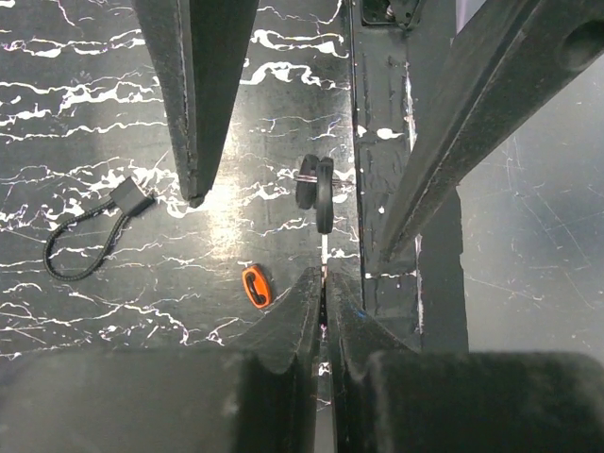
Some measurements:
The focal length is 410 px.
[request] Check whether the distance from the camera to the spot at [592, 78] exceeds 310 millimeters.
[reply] Yep
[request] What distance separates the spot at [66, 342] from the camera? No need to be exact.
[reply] 46 centimeters
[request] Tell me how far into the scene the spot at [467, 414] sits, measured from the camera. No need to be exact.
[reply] 3 centimeters
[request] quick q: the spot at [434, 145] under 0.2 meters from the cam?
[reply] Yep
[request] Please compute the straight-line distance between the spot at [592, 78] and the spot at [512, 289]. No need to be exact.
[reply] 28 centimeters
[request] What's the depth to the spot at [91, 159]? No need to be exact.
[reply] 47 centimeters
